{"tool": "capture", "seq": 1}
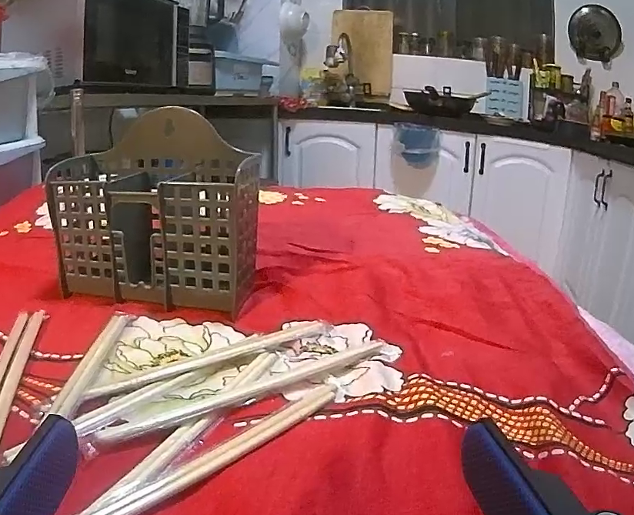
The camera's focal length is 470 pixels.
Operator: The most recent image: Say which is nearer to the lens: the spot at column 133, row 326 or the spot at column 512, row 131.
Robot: The spot at column 133, row 326.
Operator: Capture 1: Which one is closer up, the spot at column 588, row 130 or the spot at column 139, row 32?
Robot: The spot at column 139, row 32.
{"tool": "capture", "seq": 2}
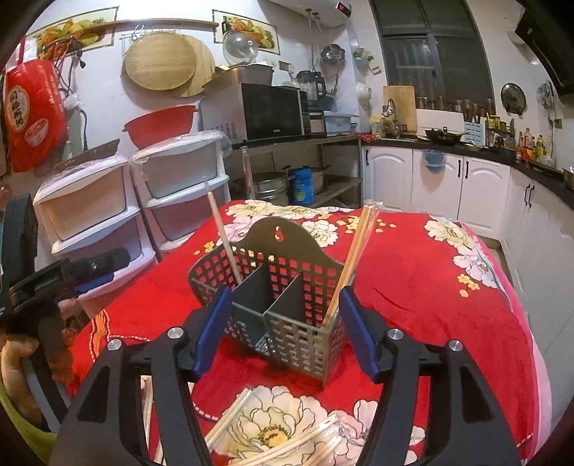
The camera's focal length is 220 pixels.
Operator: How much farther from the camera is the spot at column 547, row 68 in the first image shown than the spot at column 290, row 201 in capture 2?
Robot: 0.85 m.
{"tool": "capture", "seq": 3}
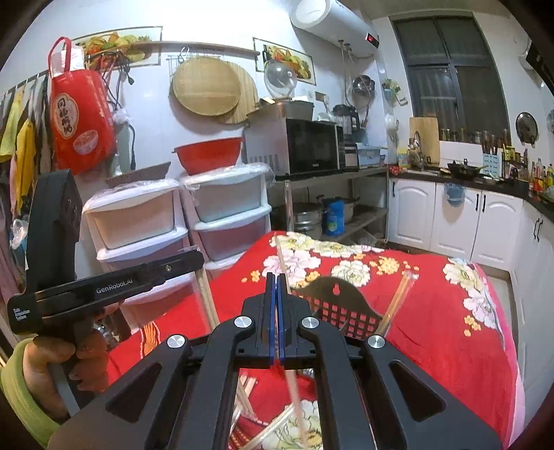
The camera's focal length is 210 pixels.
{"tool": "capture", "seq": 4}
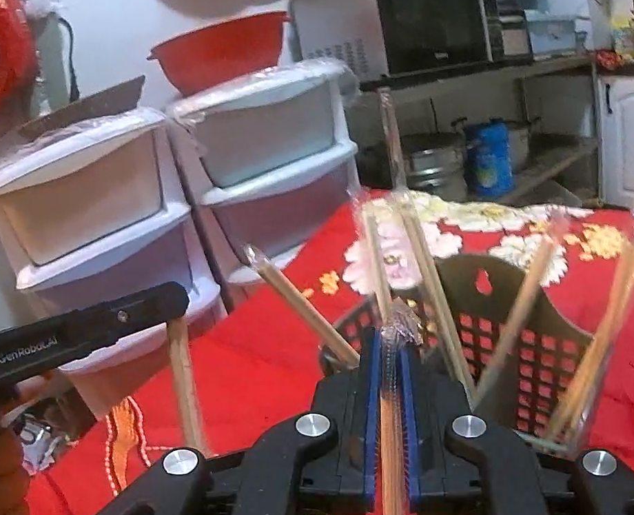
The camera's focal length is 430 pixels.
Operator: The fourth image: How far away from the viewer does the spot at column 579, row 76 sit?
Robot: Roughly 1.36 m.
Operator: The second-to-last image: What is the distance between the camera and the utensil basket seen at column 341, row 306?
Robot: Roughly 0.27 m.
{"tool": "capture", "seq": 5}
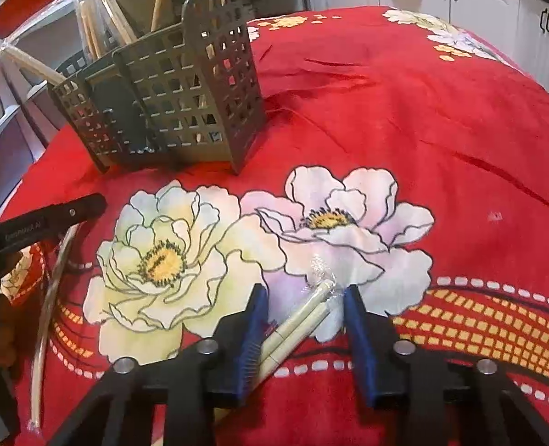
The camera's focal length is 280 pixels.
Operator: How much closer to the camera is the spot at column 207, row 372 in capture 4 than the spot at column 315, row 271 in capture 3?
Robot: 0.09 m.
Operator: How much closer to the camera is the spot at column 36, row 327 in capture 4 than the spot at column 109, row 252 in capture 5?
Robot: 0.04 m.
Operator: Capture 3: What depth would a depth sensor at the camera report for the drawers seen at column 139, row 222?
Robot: Roughly 0.58 m.
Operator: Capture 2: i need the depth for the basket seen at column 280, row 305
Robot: Roughly 0.21 m.
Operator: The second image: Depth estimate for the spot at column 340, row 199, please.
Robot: Roughly 1.65 m.
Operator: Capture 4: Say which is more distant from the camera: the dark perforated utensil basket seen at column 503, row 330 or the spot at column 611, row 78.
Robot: The spot at column 611, row 78.
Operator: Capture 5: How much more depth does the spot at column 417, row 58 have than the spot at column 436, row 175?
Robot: Roughly 0.10 m.
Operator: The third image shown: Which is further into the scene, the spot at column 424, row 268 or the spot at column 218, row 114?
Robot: The spot at column 218, row 114.
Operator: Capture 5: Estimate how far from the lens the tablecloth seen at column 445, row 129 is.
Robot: Roughly 0.16 m.
